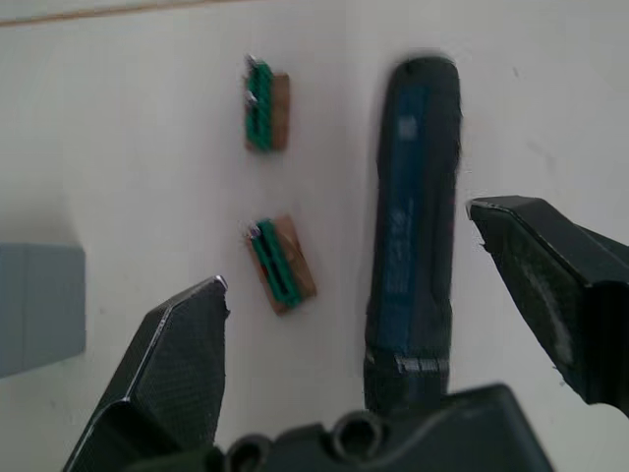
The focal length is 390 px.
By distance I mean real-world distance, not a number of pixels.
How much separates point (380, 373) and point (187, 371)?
0.400 feet

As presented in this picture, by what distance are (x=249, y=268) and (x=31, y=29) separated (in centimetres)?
20.4

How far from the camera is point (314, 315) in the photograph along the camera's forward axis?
20.0 cm

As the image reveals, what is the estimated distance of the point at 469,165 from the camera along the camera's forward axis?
0.650ft

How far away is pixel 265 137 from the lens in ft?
0.688

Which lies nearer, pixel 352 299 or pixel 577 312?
pixel 577 312

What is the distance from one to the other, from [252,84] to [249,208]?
67 mm

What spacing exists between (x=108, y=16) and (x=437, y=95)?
0.663ft

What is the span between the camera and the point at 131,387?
6.4 centimetres

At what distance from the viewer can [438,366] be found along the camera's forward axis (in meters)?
0.173

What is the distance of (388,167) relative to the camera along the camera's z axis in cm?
19.2

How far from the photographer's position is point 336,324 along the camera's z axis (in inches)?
7.82

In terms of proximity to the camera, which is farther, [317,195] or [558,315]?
[317,195]

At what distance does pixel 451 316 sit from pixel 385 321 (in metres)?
0.031

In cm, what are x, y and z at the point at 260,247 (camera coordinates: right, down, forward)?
(-3.0, 0.8, 20.3)

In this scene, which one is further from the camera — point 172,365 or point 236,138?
point 236,138

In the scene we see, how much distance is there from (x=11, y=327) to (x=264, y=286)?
0.132 m

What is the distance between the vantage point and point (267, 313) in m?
0.202

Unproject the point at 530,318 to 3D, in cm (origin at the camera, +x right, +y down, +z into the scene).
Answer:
(4.3, 1.8, 7.9)

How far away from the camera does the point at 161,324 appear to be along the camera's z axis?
0.076 m

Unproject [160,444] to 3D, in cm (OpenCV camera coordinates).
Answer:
(-2.8, 3.7, 6.7)
